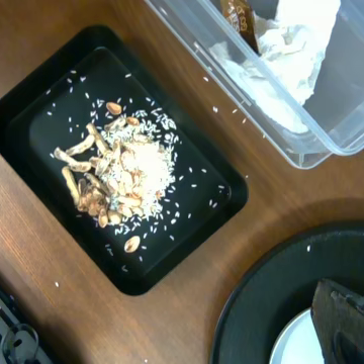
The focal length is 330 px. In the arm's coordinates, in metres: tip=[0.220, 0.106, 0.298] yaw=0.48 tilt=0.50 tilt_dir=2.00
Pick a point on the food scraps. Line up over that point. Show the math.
Food scraps: pixel (120, 172)
Where the gripper would land: (149, 221)
Offset right in the image ≈ -0.035 m
Offset up in the image ≈ 0.060 m
Image right, in the arm's axes = (cos(yaw), sin(yaw)) = (cos(0.48), sin(0.48)) = (0.887, 0.462)
Image up, in the arm's axes = (-sin(yaw), cos(yaw)) = (-0.462, 0.887)
Move = offset right × image right + offset up × image up = -0.035 × (0.887, 0.462) + 0.060 × (-0.462, 0.887) = (-0.059, 0.037) m
Goal = tip + move = (0.220, 0.106) + (-0.059, 0.037) = (0.161, 0.143) m
Length of the move = √((-0.059)² + 0.037²) = 0.070 m
Lined up already (within 0.02 m)? 0.070 ≥ 0.02, so no
